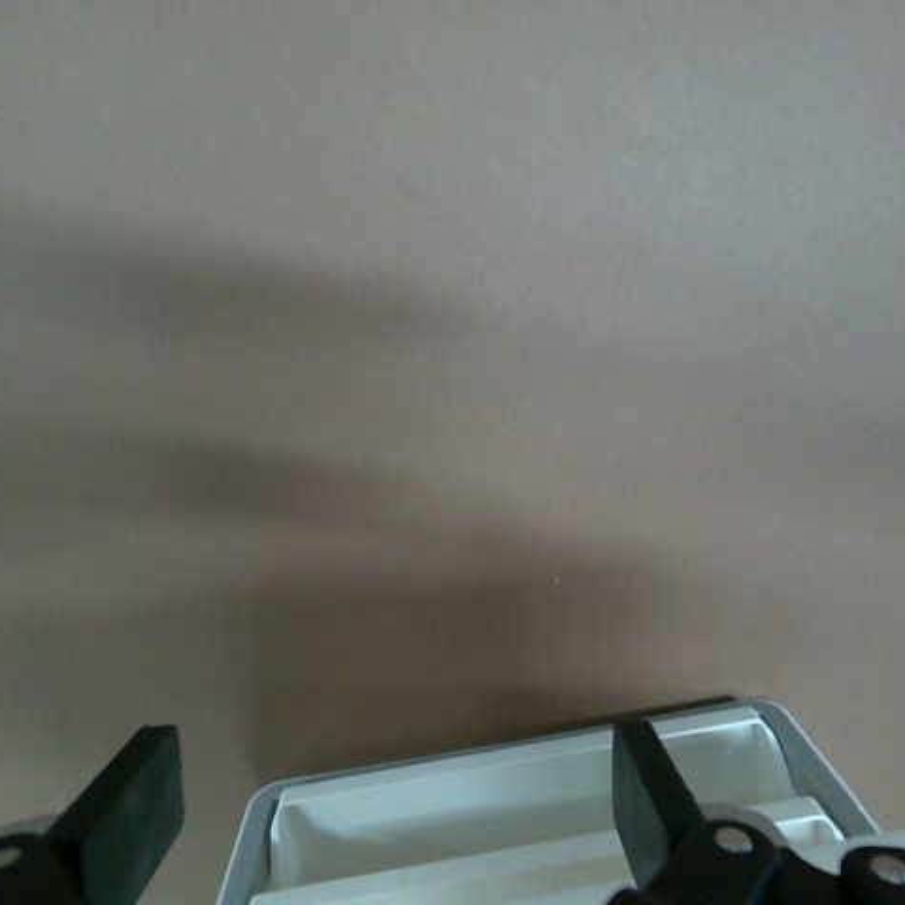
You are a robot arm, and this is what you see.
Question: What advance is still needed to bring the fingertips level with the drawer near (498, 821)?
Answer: 20.0cm

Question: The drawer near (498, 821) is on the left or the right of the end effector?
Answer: Right

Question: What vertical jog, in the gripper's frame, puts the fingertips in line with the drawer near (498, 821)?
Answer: Down by 14.2cm

